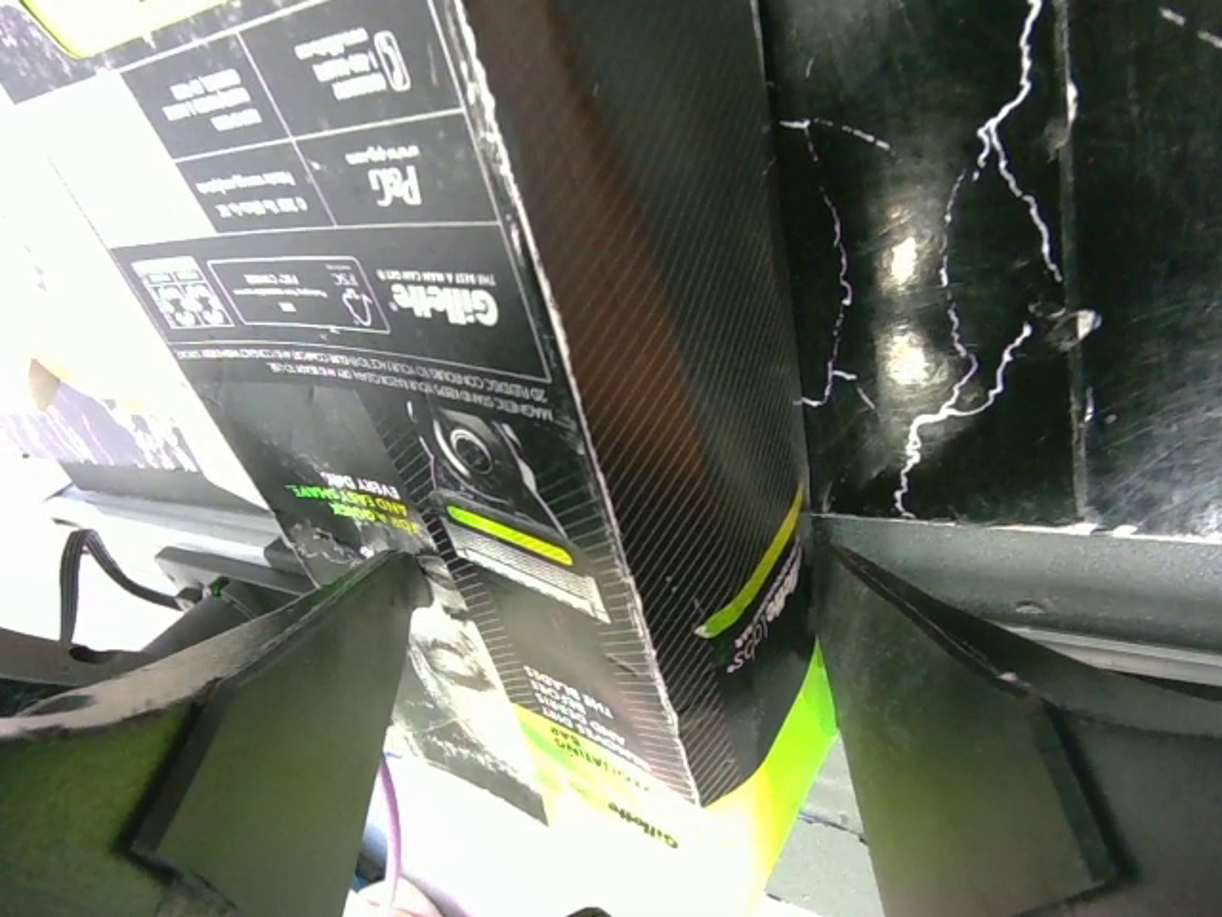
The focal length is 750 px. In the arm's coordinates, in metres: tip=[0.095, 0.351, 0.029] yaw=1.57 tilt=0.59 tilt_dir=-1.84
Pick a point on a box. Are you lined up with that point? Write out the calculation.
Box: pixel (451, 249)
Spot straight below the gripper: (609, 564)
Offset right in the image ≈ -0.004 m
Offset up in the image ≈ 0.076 m
Image right, in the arm's axes = (cos(yaw), sin(yaw)) = (cos(1.57), sin(1.57)) = (0.001, 1.000)
Image up, in the arm's axes = (-sin(yaw), cos(yaw)) = (-1.000, 0.001)
Move = offset right × image right + offset up × image up = -0.004 × (0.001, 1.000) + 0.076 × (-1.000, 0.001) = (-0.076, -0.004) m
Goal = tip + move = (0.095, 0.351) + (-0.076, -0.004) = (0.019, 0.347) m
Length of the move = √((-0.076)² + (-0.004)²) = 0.076 m
Lined up (within 0.02 m)? 0.076 ≥ 0.02, so no
